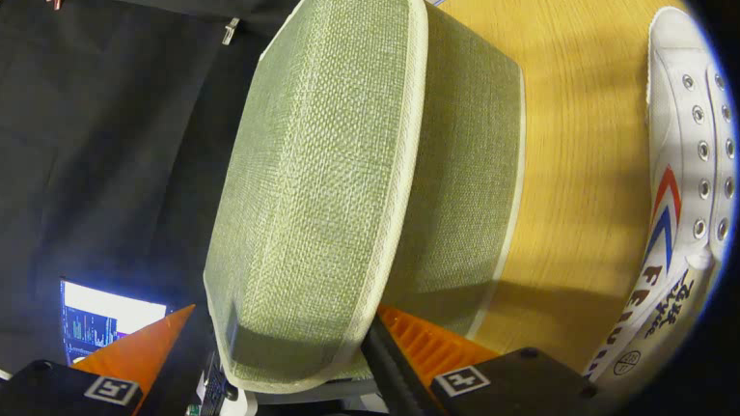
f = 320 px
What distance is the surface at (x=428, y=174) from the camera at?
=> 16.6 centimetres
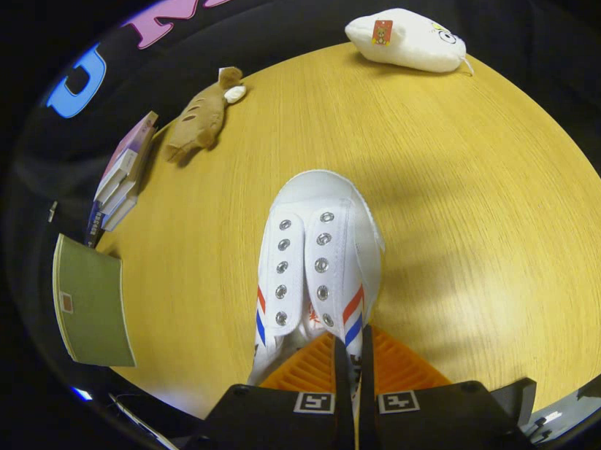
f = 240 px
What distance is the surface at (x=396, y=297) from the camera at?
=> 16.6 centimetres
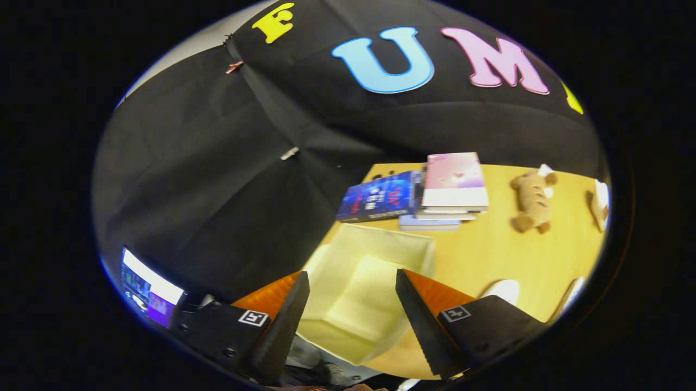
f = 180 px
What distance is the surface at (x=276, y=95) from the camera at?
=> 70.0 centimetres
